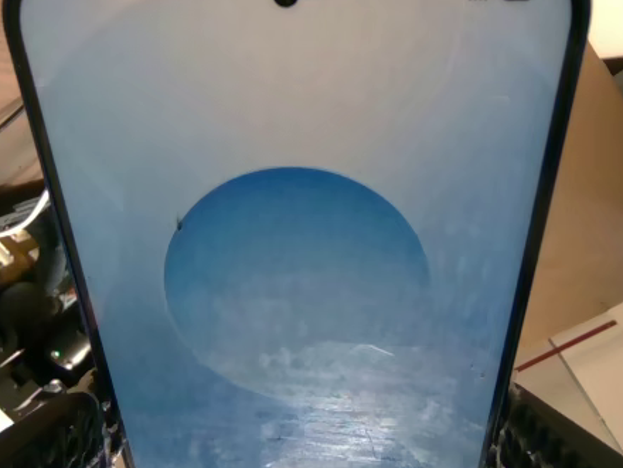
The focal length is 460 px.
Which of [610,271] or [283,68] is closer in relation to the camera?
[283,68]

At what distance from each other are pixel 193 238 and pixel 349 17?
0.042 meters

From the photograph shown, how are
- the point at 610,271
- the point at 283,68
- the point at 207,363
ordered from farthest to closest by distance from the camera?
1. the point at 610,271
2. the point at 207,363
3. the point at 283,68

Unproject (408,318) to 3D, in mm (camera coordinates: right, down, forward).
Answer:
(17, 15, 82)

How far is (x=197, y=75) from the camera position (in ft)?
0.220

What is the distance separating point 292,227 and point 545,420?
0.171ft

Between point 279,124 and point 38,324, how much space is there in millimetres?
468

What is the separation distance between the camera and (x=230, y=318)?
83mm

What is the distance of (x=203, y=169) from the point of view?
0.072m

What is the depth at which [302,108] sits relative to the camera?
6.8 centimetres

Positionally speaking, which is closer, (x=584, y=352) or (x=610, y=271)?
(x=610, y=271)

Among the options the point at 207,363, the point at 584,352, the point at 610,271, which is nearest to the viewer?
the point at 207,363

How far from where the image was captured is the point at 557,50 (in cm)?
6.4

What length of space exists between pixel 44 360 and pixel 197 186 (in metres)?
0.452

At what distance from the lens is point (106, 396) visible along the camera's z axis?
0.089 meters

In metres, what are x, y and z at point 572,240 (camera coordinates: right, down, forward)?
(0.491, 0.012, 0.864)

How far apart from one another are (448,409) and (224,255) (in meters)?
0.052

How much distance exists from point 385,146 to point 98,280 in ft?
0.179

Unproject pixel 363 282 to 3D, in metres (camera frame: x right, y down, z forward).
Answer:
(0.009, 0.008, 0.079)

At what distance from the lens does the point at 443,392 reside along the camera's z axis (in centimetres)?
8.7

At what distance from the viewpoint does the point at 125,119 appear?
2.76 inches

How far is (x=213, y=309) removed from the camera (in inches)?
3.23
